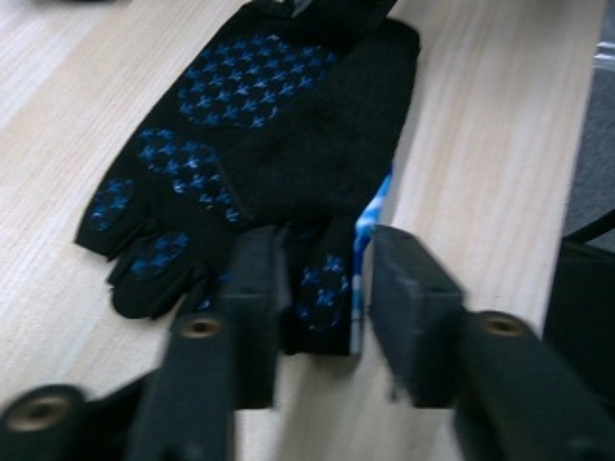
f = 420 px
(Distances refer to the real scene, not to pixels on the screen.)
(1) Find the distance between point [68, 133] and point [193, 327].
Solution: It's about 12 centimeters.
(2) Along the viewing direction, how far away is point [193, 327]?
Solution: Point [193, 327] sits about 7 centimeters away.
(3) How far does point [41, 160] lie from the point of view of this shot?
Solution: Maybe 14 centimeters.
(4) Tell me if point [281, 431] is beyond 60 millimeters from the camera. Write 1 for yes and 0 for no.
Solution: 1
